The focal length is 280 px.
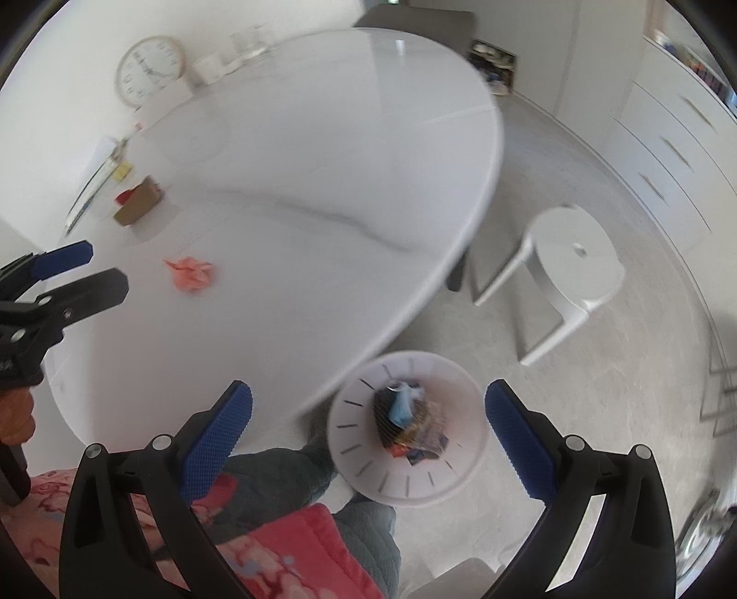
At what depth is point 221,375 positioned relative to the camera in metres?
0.237

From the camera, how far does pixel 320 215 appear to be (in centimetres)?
28.2

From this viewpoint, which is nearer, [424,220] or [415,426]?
[424,220]

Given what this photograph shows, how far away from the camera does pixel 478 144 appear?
290 mm

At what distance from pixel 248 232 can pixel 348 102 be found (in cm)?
26.5

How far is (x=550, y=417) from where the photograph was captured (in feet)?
2.620

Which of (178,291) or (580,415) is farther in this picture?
(580,415)

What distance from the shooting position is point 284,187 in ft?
1.011

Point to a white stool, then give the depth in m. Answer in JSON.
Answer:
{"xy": [567, 272], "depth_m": 0.539}

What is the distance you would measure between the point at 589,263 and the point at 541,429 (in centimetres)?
68.7

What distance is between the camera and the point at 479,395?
0.397 m

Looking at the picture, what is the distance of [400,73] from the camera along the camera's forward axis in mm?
385

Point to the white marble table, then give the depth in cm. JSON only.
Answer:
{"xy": [300, 152], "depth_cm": 33.0}

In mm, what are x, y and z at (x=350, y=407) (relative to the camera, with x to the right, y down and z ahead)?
(-31, 185, 483)

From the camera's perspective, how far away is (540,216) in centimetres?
59.6

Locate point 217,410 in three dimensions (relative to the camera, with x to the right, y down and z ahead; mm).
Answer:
(-50, 36, 81)

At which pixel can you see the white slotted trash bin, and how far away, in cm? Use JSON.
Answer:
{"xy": [364, 479], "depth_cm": 41.2}

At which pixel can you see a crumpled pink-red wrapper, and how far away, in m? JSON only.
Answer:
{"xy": [191, 275], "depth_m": 0.268}

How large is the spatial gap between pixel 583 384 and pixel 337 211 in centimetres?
107.4

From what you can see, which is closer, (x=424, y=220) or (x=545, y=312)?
(x=424, y=220)

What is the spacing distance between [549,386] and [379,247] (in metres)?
0.934
